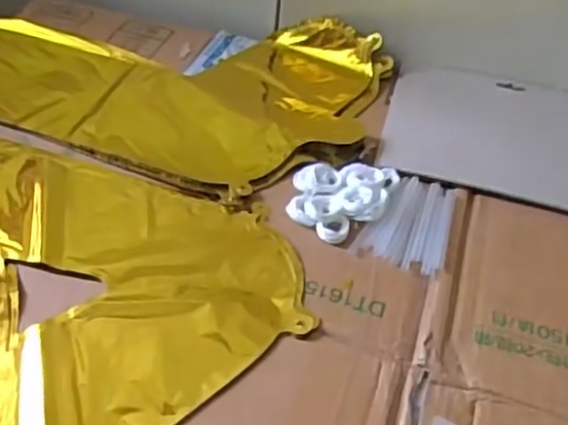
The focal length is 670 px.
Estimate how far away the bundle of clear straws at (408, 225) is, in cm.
49.5
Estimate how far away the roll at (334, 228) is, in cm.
49.0
